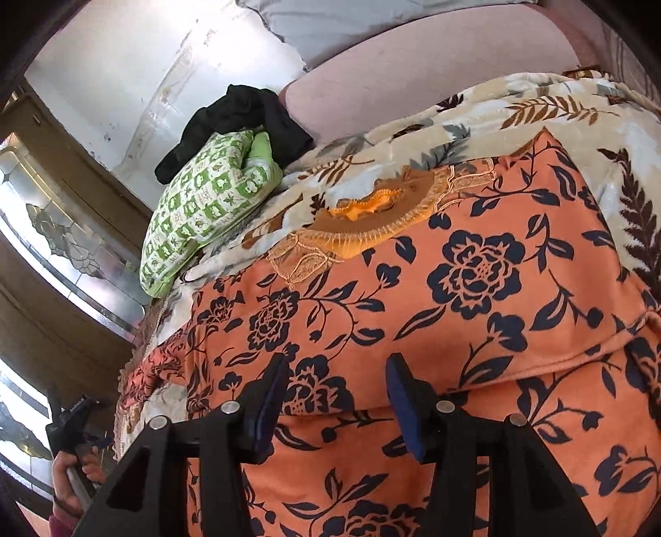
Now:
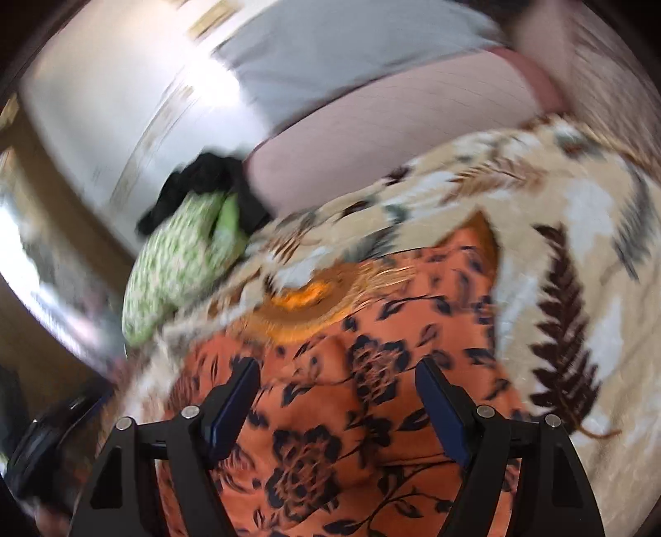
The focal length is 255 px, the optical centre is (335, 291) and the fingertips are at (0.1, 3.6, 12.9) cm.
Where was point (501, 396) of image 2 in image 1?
[628, 279]
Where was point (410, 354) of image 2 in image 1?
[523, 245]
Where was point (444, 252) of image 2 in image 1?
[532, 152]
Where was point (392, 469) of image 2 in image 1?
[527, 382]
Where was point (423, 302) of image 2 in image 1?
[522, 195]
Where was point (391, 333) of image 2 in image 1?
[492, 227]
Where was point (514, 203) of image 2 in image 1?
[576, 129]
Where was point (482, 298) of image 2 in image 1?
[585, 189]
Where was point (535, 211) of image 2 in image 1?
[596, 138]
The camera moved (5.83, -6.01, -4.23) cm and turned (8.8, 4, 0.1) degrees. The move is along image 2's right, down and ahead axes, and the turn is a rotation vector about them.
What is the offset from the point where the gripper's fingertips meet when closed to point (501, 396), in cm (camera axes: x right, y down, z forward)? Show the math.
In image 1: (628, 279)
Lens distortion: too large to triangulate
Estimated depth ≈ 11.9 cm
Right of the camera ≈ 10.0 cm
Down from the camera ≈ 6.3 cm
From the fingertips = (right, down, depth) - fingertips = (10.0, 6.3, 11.9) - (0.1, 3.6, 12.9) = (9.9, 2.7, -1.0) cm
Between the fingers? no
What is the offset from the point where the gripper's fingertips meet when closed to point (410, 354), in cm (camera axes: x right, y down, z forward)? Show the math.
In image 1: (523, 245)
Lens distortion: too large to triangulate
Estimated depth ≈ 18.7 cm
Right of the camera ≈ 5.8 cm
Down from the camera ≈ 4.9 cm
From the fingertips = (right, down, depth) - fingertips = (5.8, 4.9, 18.7) - (0.1, 3.6, 12.9) = (5.7, 1.3, 5.8) cm
Between the fingers? no
